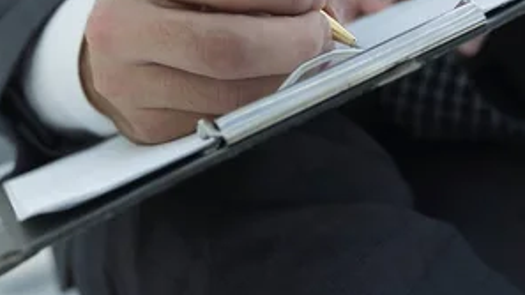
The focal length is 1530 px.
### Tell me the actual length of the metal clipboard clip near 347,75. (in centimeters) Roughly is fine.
9

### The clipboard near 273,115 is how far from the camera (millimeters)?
444

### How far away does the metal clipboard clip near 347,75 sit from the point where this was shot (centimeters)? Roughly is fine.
44

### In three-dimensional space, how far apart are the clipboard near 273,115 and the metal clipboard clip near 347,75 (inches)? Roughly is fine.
1

